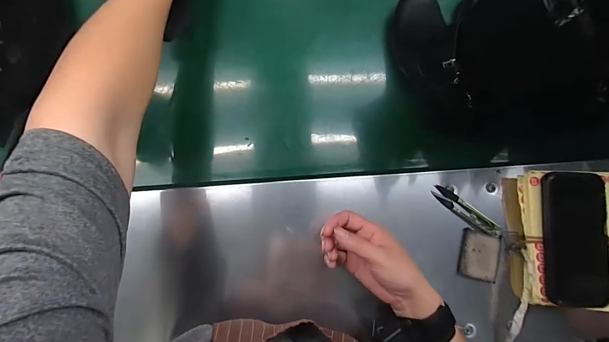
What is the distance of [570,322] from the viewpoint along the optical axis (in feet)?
2.836

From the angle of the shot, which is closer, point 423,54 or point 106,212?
point 106,212

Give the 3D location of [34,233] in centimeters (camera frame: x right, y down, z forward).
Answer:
(-16.3, 3.7, 17.3)

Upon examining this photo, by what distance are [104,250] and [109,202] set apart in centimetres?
3.5

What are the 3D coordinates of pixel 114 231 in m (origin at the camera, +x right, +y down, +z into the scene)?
(-0.142, 0.046, 0.214)

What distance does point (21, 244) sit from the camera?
6.49 inches

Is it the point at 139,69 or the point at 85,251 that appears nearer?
the point at 85,251

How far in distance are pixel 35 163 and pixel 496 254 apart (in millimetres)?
501

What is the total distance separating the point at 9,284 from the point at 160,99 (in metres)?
0.336

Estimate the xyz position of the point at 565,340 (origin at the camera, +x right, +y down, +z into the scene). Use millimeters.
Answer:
(798, 521, 878)

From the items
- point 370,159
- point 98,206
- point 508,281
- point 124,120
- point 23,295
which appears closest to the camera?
point 23,295

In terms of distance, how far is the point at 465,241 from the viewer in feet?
1.277

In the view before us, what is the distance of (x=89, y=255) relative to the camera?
0.188m

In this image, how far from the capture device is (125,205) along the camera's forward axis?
237 mm

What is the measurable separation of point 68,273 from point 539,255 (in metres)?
0.498

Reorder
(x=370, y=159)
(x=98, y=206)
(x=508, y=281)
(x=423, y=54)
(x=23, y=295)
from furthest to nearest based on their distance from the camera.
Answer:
1. (x=370, y=159)
2. (x=508, y=281)
3. (x=423, y=54)
4. (x=98, y=206)
5. (x=23, y=295)

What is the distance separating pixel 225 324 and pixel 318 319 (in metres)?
0.139

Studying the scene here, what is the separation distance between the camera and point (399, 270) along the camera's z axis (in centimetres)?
31.7

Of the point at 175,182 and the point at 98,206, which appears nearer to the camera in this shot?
the point at 98,206

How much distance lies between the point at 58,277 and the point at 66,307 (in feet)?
0.060

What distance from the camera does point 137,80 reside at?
0.905ft

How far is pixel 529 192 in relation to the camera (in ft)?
1.255

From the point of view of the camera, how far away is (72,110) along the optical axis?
8.81 inches
